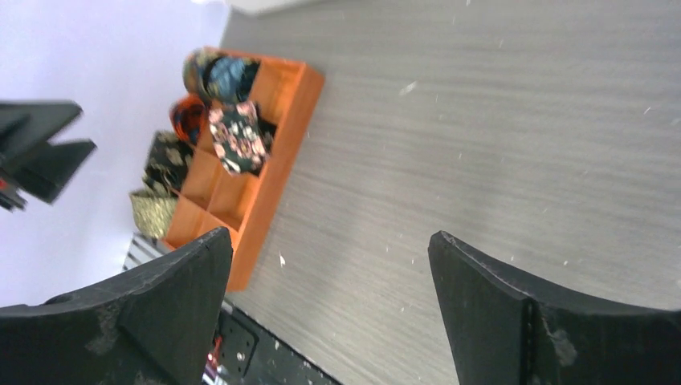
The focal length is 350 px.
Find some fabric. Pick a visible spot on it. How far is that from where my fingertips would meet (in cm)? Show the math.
Where the fingertips would meet: pixel (329, 239), depth ~ 14.9 cm
Fabric: pixel (242, 144), depth ~ 46.8 cm
Forward = object depth - fingertip depth = 46.8 - 14.9 = 31.9 cm
Right of the fingertips ~ -12.4 cm
Down from the fingertips ~ -8.8 cm
Total distance = sqrt(forward**2 + right**2 + down**2) = sqrt(31.9**2 + (-12.4)**2 + (-8.8)**2) = 35.3 cm
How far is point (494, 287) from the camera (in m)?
0.090
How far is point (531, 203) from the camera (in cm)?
34.0
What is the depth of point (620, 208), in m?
0.302
